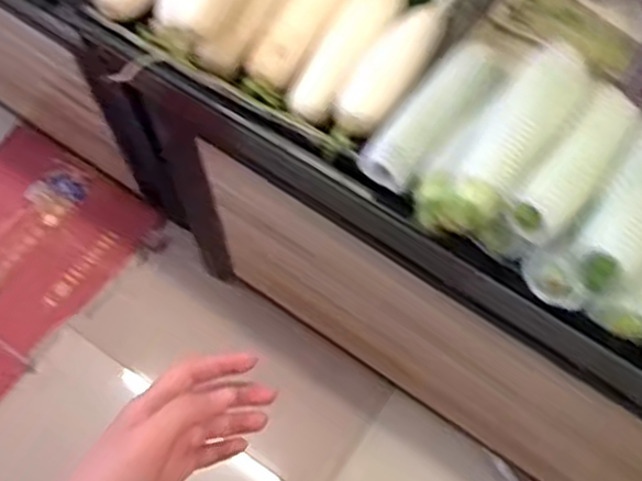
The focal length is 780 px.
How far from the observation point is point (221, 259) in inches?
60.23

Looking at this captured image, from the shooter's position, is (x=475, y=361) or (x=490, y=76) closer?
(x=490, y=76)

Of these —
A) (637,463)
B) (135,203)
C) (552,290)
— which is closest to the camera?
(552,290)

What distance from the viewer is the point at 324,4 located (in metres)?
0.911

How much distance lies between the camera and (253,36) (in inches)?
35.67

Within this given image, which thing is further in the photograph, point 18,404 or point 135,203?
point 135,203

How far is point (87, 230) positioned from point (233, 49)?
951 millimetres

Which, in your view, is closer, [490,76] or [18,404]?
[490,76]

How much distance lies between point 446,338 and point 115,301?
696mm

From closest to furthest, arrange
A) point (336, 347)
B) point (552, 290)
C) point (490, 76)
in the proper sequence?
point (552, 290) < point (490, 76) < point (336, 347)

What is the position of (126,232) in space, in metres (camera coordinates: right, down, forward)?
(-0.419, -0.017, 1.716)

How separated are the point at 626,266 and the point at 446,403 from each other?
821mm

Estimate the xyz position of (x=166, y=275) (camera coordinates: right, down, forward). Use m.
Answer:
(-0.322, 0.073, 1.651)

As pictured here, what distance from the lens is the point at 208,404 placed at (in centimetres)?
42.3

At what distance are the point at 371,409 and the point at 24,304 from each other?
761 mm

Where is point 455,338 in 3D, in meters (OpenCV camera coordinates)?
(0.250, 0.183, 1.435)

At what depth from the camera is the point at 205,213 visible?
1.409 metres

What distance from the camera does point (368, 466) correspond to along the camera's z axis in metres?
1.484

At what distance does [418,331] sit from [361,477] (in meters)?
0.305

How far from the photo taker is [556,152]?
0.731 m

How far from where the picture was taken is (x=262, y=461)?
1534 millimetres

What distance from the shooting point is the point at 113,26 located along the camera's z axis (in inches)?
36.88

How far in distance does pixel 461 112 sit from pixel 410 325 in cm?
71.0
